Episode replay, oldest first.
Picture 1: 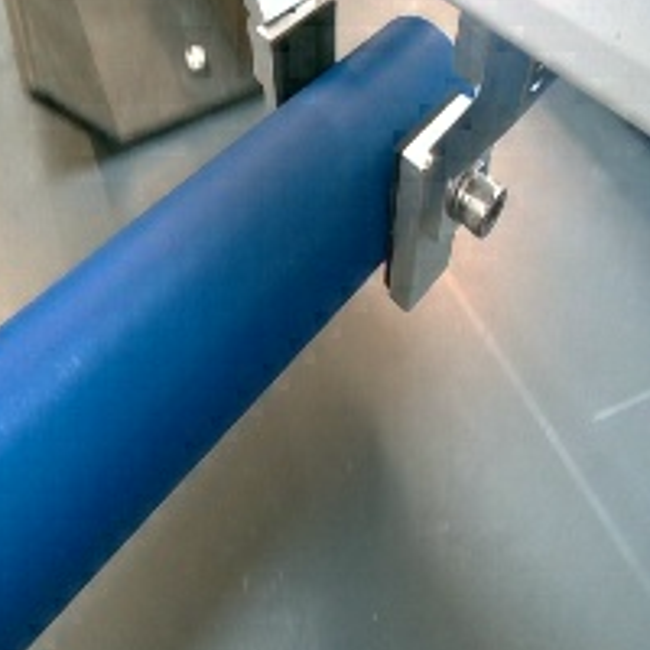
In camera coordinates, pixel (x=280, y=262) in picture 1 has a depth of 4.1in.
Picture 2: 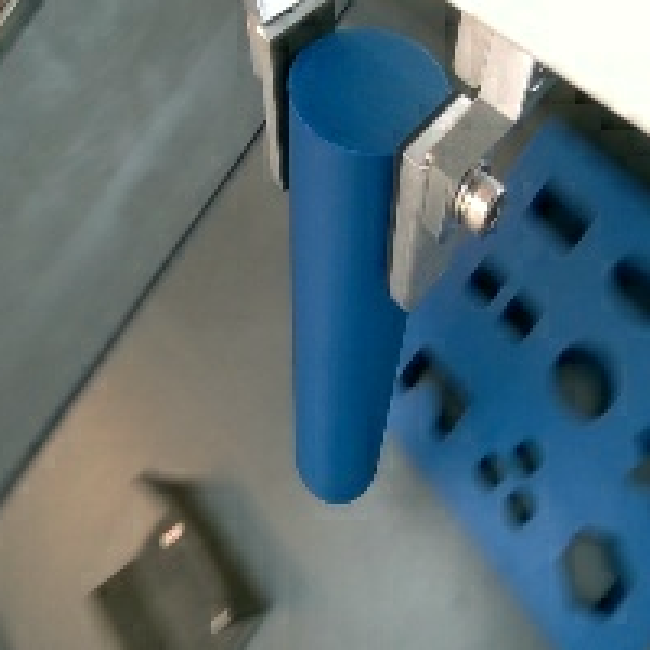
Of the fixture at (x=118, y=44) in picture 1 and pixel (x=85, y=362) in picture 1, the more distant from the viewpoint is the fixture at (x=118, y=44) in picture 1.
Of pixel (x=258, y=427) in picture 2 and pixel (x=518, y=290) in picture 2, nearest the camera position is pixel (x=518, y=290) in picture 2.
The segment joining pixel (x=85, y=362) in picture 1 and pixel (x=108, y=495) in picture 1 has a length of 0.7in.
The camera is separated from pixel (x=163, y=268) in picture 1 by 3.8in.
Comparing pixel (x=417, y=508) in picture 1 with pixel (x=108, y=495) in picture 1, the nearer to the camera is pixel (x=108, y=495) in picture 1.
